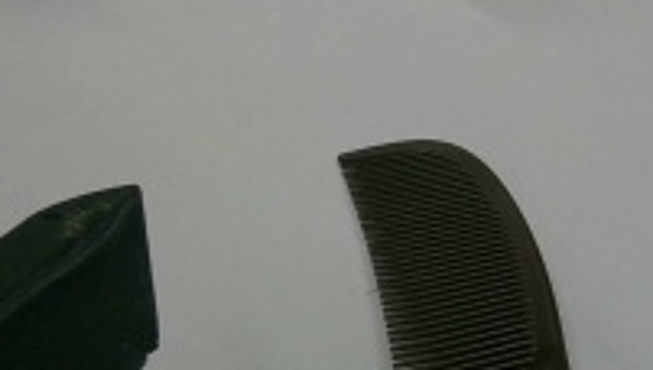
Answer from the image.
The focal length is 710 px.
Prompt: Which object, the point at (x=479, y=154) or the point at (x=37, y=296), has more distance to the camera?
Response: the point at (x=479, y=154)

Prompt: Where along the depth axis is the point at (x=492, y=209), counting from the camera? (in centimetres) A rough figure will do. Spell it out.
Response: twenty-two centimetres

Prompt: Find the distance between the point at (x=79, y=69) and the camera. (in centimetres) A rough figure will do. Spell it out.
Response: twenty-nine centimetres

